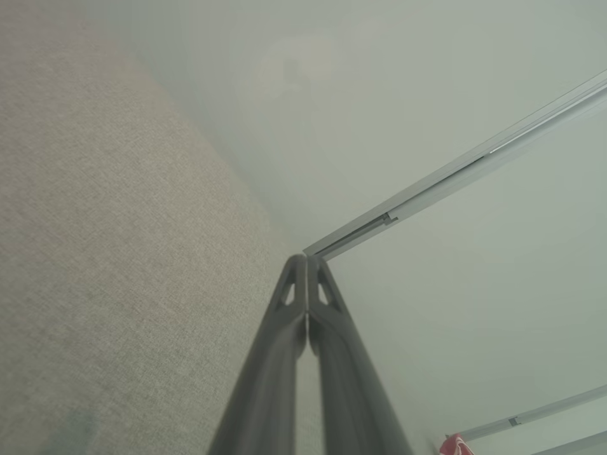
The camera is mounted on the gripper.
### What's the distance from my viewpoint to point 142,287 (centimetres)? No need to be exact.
The camera is 20 centimetres from point 142,287.

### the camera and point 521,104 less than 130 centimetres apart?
Yes

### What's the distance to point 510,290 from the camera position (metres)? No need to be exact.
That's 0.81 metres.

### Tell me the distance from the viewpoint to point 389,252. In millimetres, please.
The camera is 795 millimetres from point 389,252.

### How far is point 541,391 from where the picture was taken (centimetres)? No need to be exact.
Close to 95 centimetres.

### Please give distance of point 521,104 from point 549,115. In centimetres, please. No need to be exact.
Roughly 6 centimetres.

